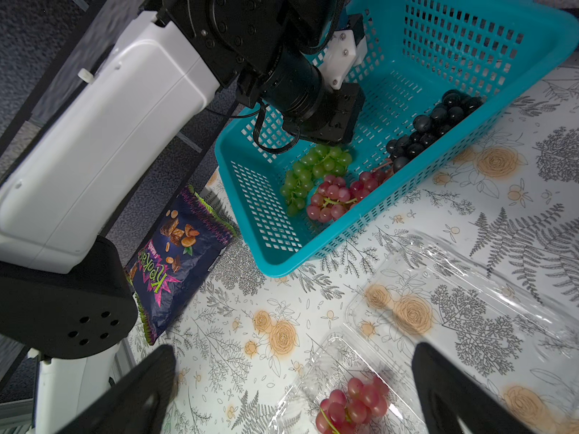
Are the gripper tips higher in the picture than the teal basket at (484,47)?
no

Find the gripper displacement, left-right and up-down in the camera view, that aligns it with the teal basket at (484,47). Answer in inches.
8.5 to the right / 5.0 up

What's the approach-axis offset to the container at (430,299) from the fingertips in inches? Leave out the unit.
5.7

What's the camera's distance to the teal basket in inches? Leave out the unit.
10.8

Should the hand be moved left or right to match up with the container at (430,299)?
right

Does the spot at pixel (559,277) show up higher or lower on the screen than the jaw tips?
higher

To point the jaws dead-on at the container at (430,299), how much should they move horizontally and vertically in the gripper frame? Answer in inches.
6.1 to the right / 4.3 down

